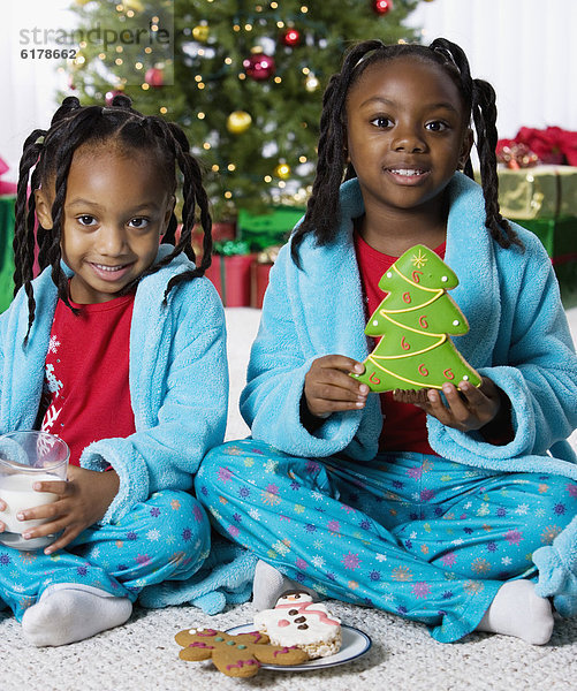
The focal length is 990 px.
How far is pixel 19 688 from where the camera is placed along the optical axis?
1.11 m

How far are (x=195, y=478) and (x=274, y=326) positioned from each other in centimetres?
26

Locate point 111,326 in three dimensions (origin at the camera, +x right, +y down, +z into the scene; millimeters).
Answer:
(-256, -27, 1430)

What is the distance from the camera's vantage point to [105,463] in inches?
52.8

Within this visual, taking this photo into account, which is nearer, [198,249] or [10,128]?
[198,249]

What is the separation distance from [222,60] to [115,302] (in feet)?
7.83

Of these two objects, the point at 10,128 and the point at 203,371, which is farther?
the point at 10,128

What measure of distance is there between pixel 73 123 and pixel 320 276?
0.41 meters

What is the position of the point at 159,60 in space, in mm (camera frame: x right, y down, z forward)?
(-464, -1025, 3557)

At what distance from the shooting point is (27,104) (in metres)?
4.39

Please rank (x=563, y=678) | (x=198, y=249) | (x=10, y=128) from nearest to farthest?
(x=563, y=678) < (x=198, y=249) < (x=10, y=128)

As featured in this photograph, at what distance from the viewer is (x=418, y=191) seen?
1336 mm

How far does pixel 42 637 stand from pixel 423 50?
91cm

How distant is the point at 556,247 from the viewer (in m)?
3.52

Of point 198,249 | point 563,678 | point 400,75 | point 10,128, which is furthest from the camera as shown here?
point 10,128

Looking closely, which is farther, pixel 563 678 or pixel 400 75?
pixel 400 75

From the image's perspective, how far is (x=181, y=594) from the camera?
1341 mm

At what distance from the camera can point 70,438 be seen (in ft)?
4.59

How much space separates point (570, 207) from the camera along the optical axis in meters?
3.59

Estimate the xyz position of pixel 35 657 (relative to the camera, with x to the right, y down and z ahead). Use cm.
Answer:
(-30, 37, 119)

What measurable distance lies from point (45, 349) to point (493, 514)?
2.19 ft

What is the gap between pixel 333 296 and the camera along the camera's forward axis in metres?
1.41

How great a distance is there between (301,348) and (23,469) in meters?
0.45
